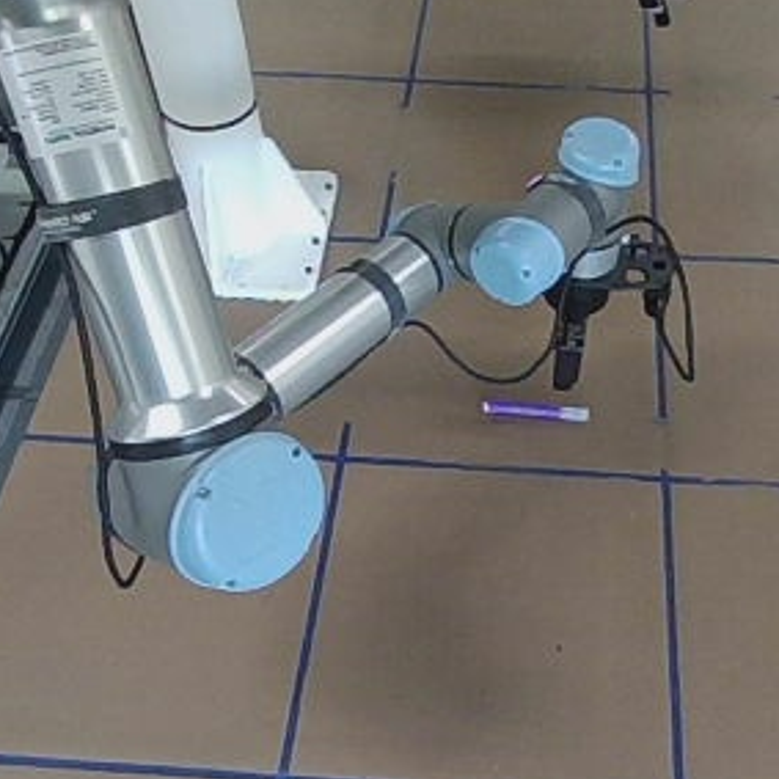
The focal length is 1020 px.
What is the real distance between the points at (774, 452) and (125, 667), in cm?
80.4
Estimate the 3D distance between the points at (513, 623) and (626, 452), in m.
0.279
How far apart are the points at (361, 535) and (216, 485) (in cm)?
51.9
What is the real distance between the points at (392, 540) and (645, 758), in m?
0.377
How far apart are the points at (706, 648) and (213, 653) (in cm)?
53.5
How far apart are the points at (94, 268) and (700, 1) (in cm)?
157.9
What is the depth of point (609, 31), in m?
1.792
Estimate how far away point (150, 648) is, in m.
1.108
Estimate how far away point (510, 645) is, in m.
1.109
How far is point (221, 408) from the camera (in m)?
0.688
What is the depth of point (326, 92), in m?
1.697
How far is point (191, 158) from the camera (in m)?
1.318
